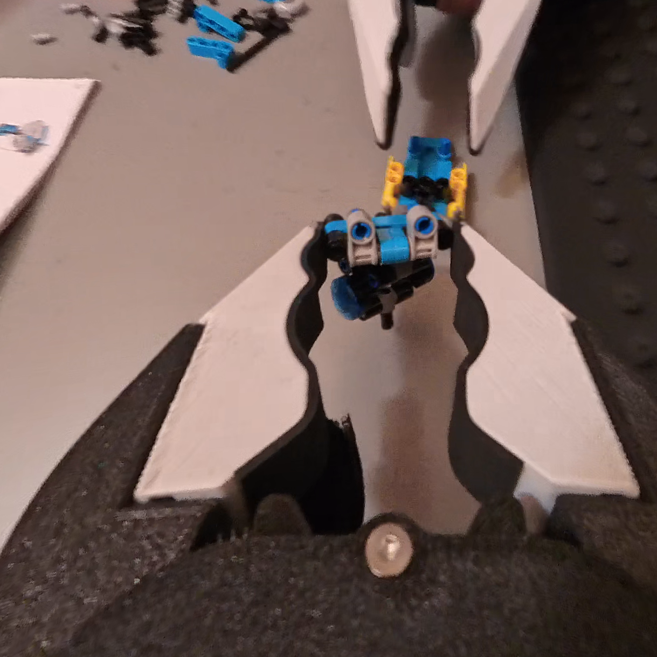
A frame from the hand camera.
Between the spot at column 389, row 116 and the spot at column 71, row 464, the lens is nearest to the spot at column 71, row 464.
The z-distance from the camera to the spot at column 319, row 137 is 23.7 centimetres.
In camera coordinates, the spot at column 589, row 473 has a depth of 6.2 centimetres.
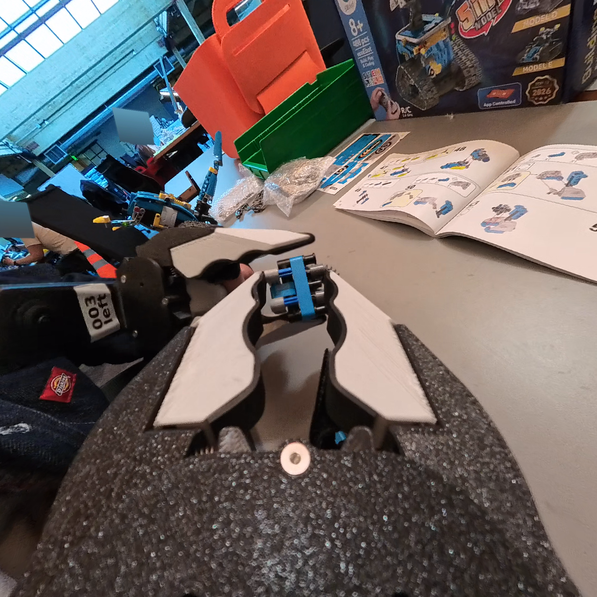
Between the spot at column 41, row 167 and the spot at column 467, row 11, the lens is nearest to the spot at column 467, row 11.
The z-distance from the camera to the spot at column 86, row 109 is 494.0 centimetres.
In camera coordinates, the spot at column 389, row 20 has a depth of 35.6 centimetres.
